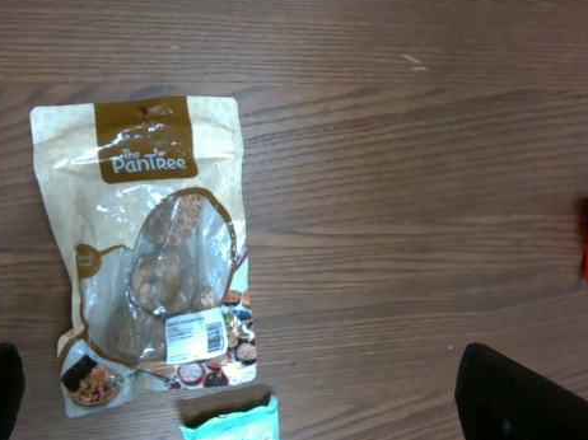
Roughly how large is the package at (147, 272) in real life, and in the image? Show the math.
Real span ≈ 21.7 cm
Edges: (134, 102), (157, 389)
Apparent span = √((157 - 134)² + (389 - 102)²) = 288 px
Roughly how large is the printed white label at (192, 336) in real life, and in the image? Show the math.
Real span ≈ 4.5 cm
Edges: (167, 342), (224, 330)
Apparent span = √((224 - 167)² + (342 - 330)²) = 58 px
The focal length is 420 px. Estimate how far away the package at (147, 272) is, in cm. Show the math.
Distance = focal length × real span / apparent span = 420 × 21.7 / 288 = 31.6 cm
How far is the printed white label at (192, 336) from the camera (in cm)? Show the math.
Distance = focal length × real span / apparent span = 420 × 4.5 / 58 = 32.6 cm
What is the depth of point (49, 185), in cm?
28.1
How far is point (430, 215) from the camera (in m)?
0.378
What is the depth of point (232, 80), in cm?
33.6
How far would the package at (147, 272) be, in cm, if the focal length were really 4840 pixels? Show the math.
Distance = focal length × real span / apparent span = 4840 × 21.7 / 288 = 364.7 cm
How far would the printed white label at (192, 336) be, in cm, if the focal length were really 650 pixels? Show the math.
Distance = focal length × real span / apparent span = 650 × 4.5 / 58 = 50.4 cm
